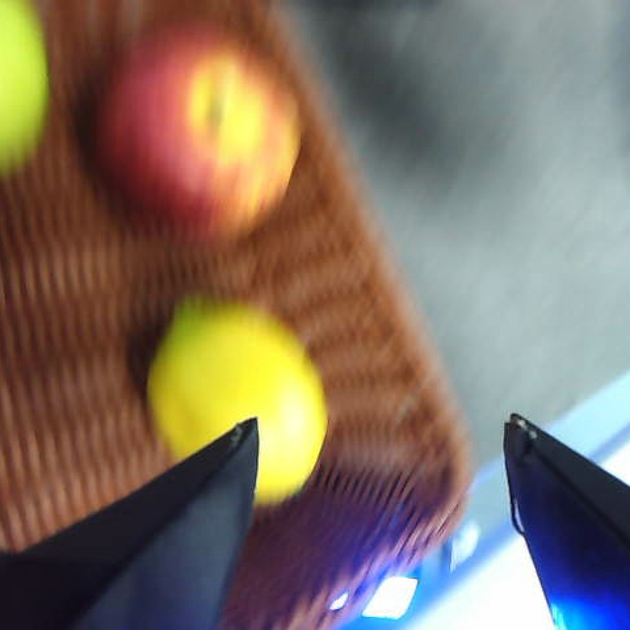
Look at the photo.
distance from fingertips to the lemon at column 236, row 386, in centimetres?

10.7

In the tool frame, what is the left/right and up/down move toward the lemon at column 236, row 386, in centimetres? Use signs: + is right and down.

-5.5, 3.2

